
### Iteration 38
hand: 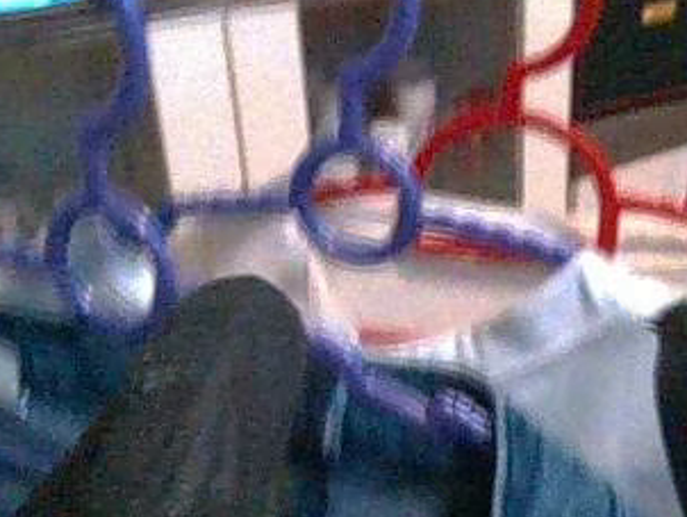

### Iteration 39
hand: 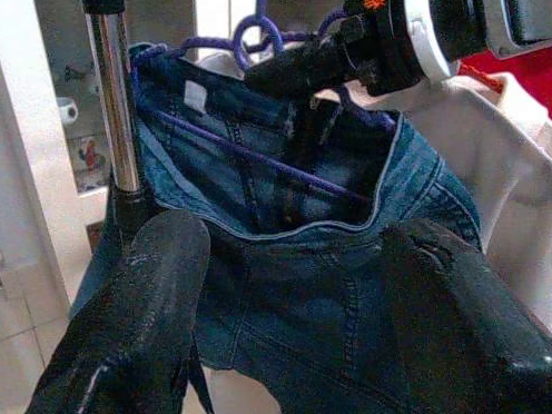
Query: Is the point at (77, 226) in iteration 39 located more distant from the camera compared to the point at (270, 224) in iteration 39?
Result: Yep

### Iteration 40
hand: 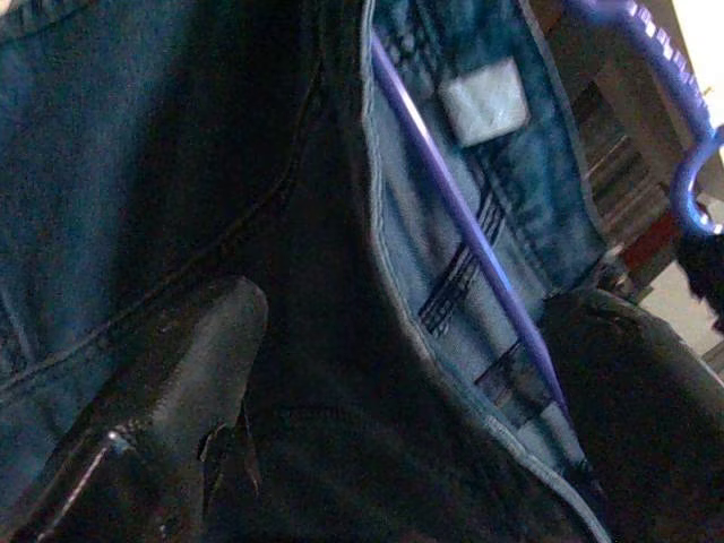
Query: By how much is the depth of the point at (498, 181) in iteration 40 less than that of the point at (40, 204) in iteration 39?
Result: 56.1 cm
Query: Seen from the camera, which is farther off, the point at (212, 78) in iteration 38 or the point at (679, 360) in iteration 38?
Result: The point at (212, 78) in iteration 38
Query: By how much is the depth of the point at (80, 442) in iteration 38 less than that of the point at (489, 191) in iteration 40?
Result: 11.1 cm
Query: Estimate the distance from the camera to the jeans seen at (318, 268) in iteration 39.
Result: 32.0 cm
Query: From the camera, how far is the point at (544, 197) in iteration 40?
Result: 18.3 cm
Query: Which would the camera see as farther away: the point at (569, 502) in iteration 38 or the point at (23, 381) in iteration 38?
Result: The point at (23, 381) in iteration 38
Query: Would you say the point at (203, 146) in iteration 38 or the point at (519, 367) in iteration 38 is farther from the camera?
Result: The point at (203, 146) in iteration 38
